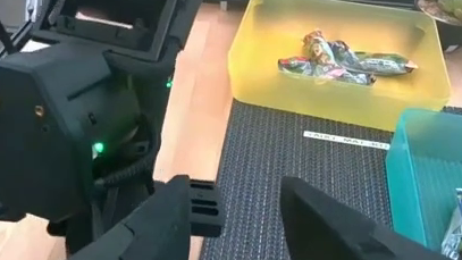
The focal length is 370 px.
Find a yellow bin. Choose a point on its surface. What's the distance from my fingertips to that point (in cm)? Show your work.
Where the fingertips would meet: pixel (239, 199), depth ≈ 10.9 cm
Yellow bin: pixel (282, 16), depth ≈ 57.5 cm
Forward = object depth - fingertip depth = 57.5 - 10.9 = 46.6 cm
Right of the fingertips ≈ 11.2 cm
Down from the fingertips ≈ -20.8 cm
Distance = sqrt(forward^2 + right^2 + down^2) = sqrt(46.6^2 + 11.2^2 + (-20.8)^2) = 52.2 cm
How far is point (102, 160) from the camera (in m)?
0.178
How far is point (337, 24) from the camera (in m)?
0.561
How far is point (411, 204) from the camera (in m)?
0.325
